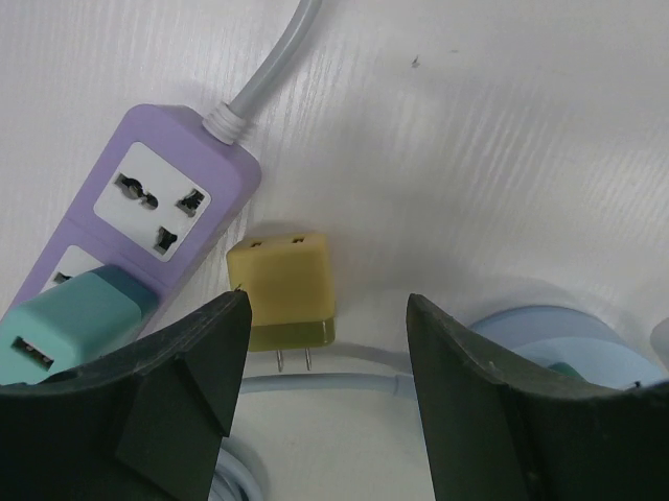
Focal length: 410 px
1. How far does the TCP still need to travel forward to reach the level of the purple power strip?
4cm
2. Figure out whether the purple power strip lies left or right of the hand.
left
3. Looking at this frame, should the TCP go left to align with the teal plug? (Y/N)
Y
